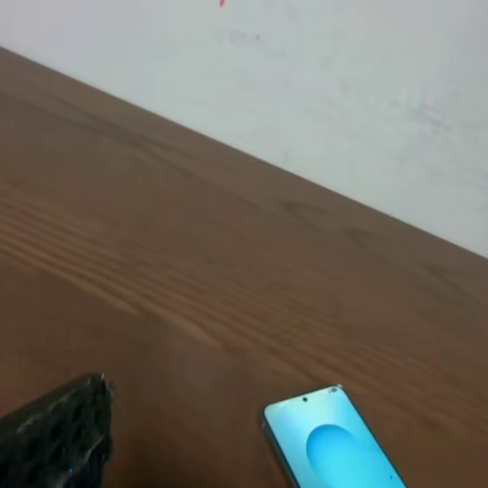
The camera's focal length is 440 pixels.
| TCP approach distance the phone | 115 mm |
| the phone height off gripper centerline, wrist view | down 165 mm |
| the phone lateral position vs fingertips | right 16 mm |
